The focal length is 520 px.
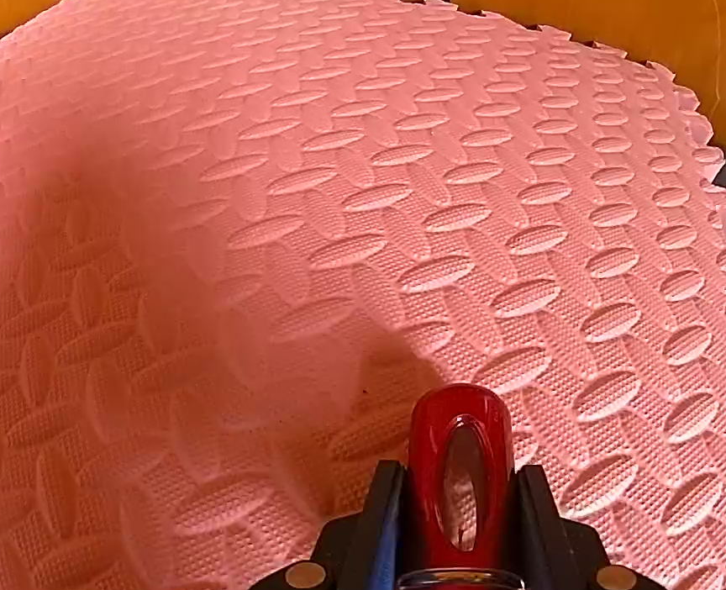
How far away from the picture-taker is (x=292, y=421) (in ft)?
0.459

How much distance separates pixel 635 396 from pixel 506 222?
3.38 inches

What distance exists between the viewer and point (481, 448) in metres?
0.109

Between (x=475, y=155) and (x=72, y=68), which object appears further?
(x=72, y=68)

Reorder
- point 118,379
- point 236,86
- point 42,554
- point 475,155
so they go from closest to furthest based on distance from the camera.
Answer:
point 42,554 < point 118,379 < point 475,155 < point 236,86

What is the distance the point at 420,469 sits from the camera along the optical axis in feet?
0.360

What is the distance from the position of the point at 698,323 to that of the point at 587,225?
61 mm

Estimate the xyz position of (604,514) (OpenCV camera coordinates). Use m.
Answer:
(0.065, 0.061, 0.122)

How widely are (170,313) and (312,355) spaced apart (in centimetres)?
5.1

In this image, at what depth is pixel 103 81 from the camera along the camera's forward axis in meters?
0.270

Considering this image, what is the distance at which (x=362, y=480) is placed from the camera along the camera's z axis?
0.424 ft

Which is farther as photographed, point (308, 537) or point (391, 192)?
point (391, 192)

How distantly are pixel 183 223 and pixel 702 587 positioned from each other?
21.3cm

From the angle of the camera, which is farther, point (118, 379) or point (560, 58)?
point (560, 58)

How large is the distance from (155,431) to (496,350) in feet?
0.348

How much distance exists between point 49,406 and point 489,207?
177 millimetres

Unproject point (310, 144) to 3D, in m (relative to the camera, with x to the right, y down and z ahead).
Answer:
(-0.025, -0.067, 0.224)

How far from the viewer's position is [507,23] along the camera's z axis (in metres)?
0.352

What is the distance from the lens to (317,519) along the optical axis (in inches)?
4.80

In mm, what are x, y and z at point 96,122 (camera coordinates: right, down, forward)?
(-145, -93, 240)

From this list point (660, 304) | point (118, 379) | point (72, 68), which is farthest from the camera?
point (72, 68)

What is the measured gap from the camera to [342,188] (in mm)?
205

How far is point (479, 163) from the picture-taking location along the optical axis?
0.223m
